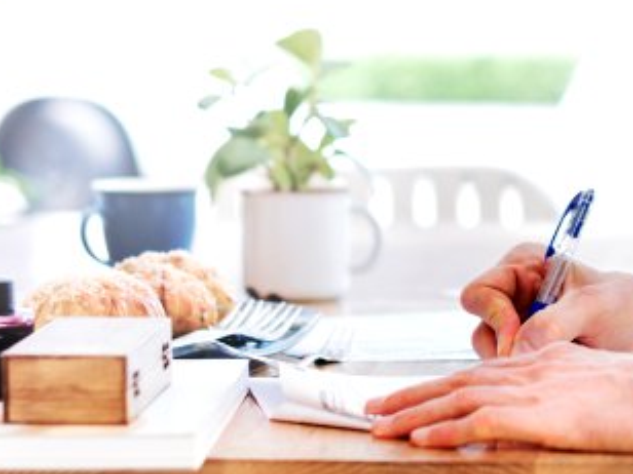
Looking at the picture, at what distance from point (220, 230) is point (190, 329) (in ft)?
3.36

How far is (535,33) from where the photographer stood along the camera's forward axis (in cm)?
1115

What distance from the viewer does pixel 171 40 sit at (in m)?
7.70

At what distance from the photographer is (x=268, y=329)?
1.34 meters

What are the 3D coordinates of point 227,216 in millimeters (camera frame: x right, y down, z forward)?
(-165, -38, 2886)

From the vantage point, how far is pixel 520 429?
2.96 ft

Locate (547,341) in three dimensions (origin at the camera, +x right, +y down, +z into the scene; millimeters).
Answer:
(168, 76, 1124)

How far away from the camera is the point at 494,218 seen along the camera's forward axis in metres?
2.90

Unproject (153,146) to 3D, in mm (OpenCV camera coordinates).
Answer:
(-659, -365, 6324)

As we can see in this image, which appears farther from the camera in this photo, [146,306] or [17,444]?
[146,306]

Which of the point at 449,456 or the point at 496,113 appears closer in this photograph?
the point at 449,456

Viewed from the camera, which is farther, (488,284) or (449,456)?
(488,284)

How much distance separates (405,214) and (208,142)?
3376mm

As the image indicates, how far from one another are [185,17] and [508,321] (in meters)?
6.91

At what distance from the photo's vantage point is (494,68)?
11549mm

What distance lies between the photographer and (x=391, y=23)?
10.8 metres

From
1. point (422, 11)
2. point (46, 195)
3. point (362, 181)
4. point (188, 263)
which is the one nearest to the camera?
point (188, 263)

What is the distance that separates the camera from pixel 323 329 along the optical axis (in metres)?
1.44

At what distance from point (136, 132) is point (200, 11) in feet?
6.15

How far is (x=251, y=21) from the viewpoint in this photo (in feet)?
27.2

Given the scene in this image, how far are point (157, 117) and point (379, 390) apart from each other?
553cm

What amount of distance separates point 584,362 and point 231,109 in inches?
34.1

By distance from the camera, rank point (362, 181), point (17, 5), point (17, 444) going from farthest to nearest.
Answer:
point (17, 5)
point (362, 181)
point (17, 444)
